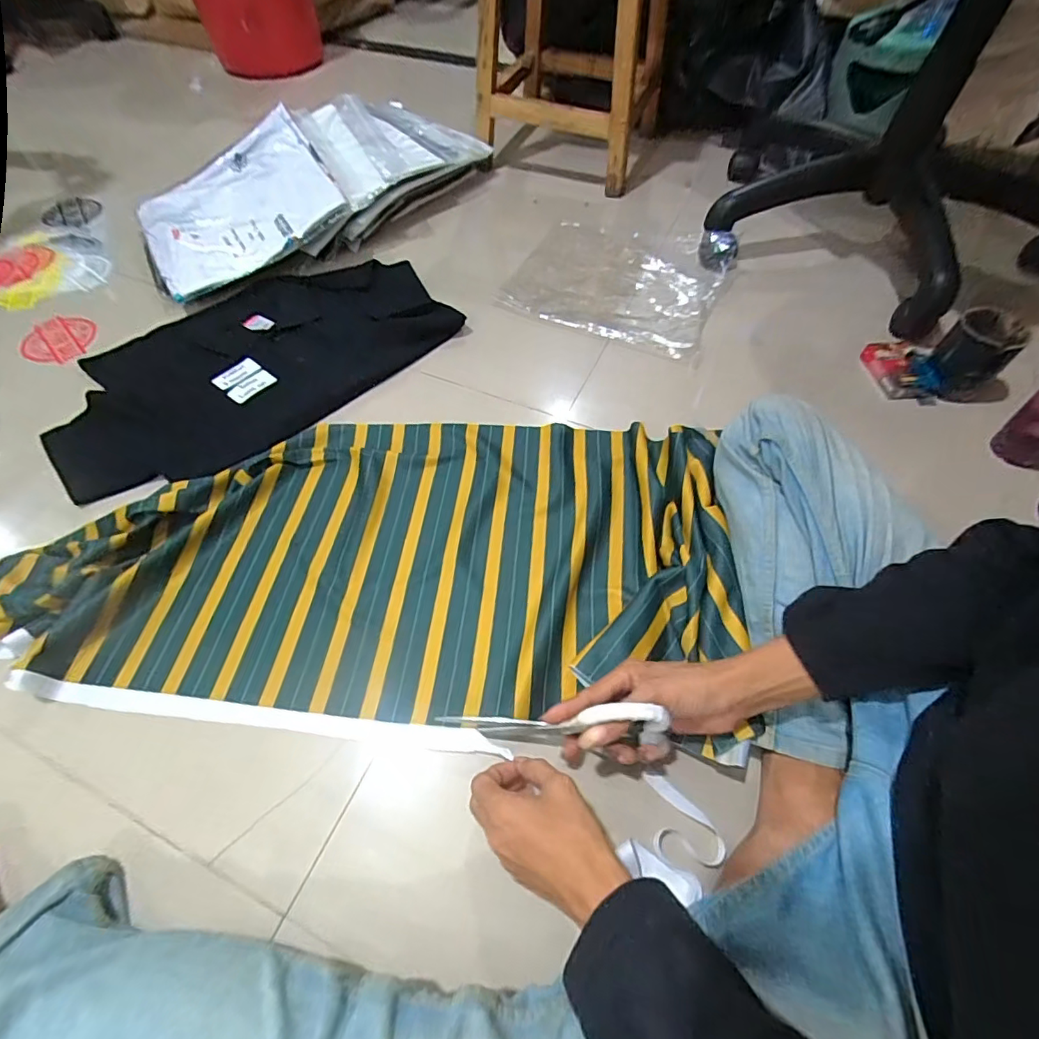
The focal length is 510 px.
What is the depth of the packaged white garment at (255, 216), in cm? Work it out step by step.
Opposite edges: (153, 275), (324, 166)
True size ≈ 34.4 cm
Apparent size = sqrt((324 - 153)^2 + (275 - 166)^2) = 203 px
Distance = focal length * true size / apparent size = 510 * 34.4 / 203 = 86.4 cm
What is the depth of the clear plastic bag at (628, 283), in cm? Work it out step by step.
Opposite edges: (526, 257), (711, 312)
True size ≈ 32.4 cm
Apparent size = sqrt((711 - 526)^2 + (312 - 257)^2) = 193 px
Distance = focal length * true size / apparent size = 510 * 32.4 / 193 = 85.6 cm
